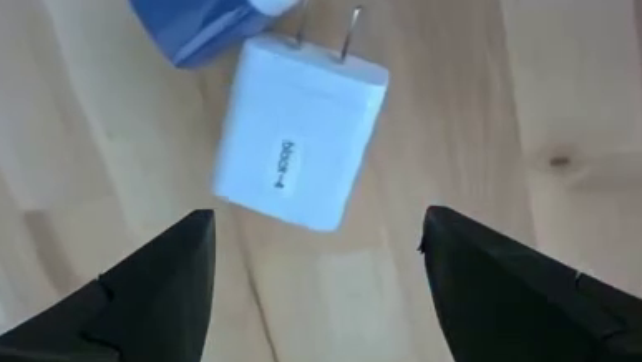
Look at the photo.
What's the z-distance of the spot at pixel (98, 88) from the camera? 17.6 centimetres
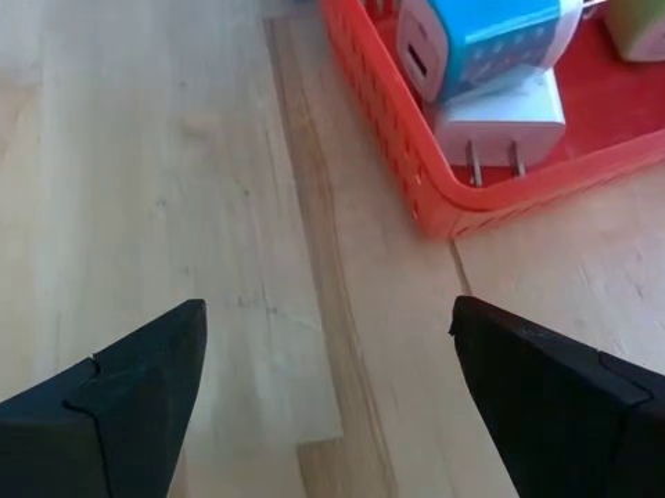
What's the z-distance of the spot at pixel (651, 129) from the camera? 15.8 centimetres
